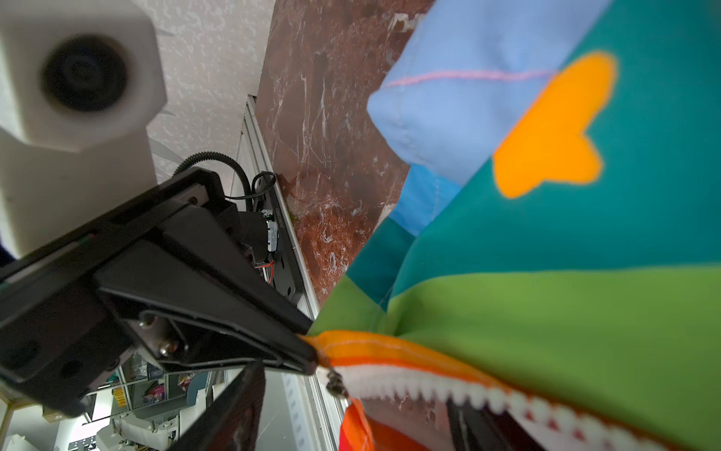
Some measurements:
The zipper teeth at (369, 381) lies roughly 0.02 m from the fingertips.
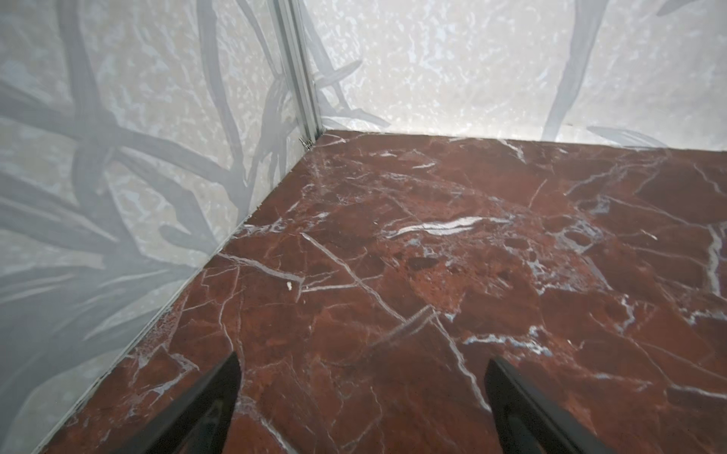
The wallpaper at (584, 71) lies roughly 0.43 m from the fingertips.
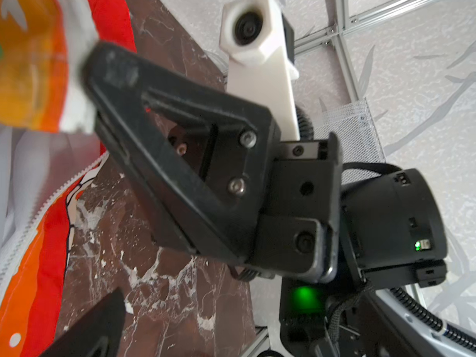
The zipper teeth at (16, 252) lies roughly 0.19 m from the fingertips.
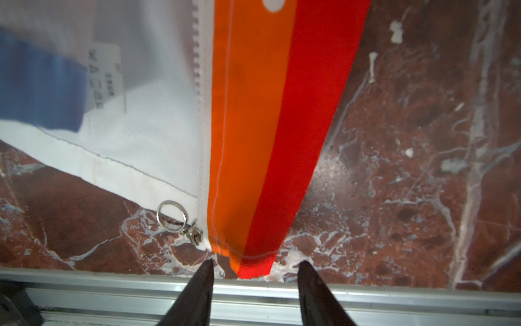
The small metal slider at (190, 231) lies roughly 0.05 m from the fingertips.
